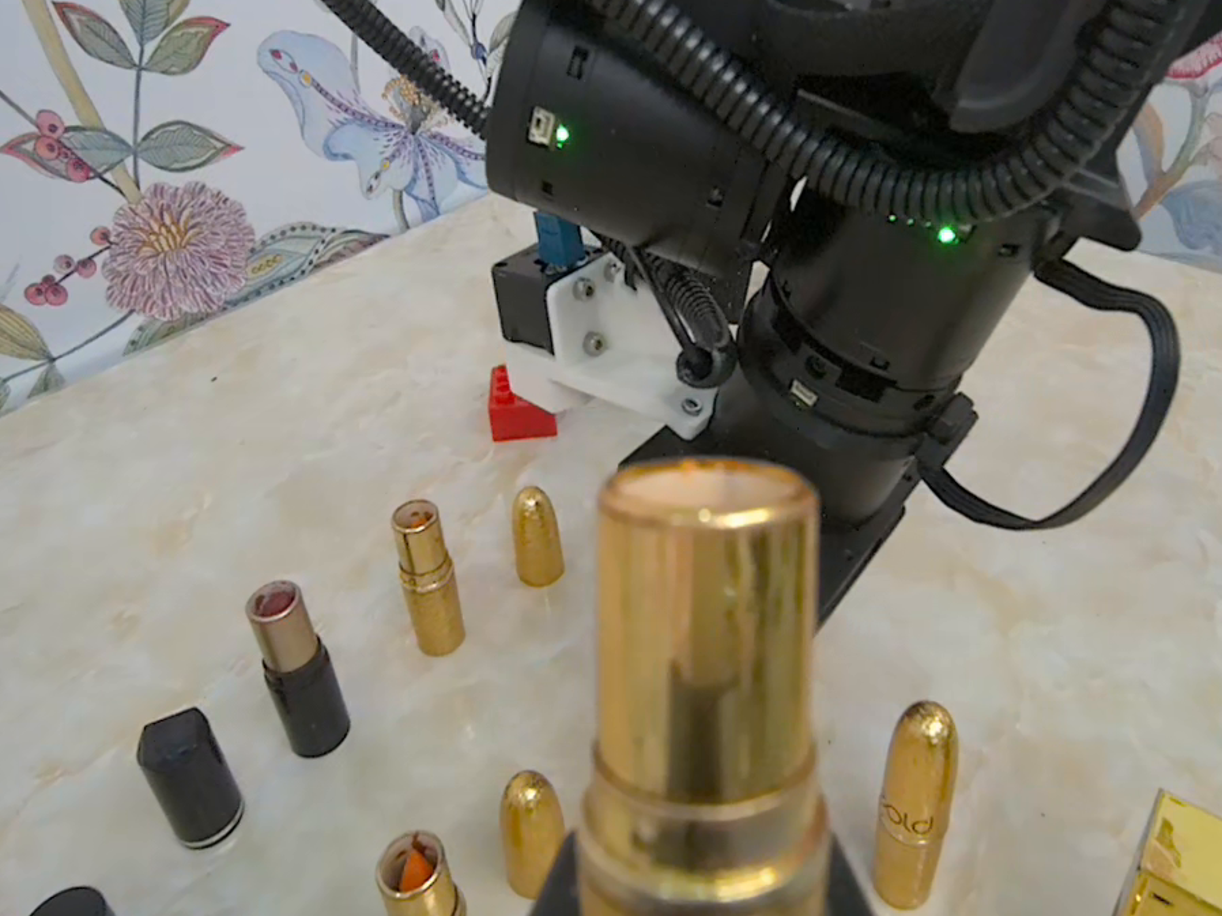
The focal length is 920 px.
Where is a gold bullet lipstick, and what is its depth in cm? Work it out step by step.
Pixel: (430, 585)
Opposite edges: (408, 501), (446, 653)
Apparent span = √((446 - 408)² + (653 - 501)²) = 157 px
True span ≈ 6.0 cm
Distance from the camera = focal length · true span / apparent span = 920 · 6.0 / 157 = 35.2 cm
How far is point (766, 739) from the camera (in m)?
0.07
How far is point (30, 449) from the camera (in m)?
0.45
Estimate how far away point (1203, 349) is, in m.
0.52
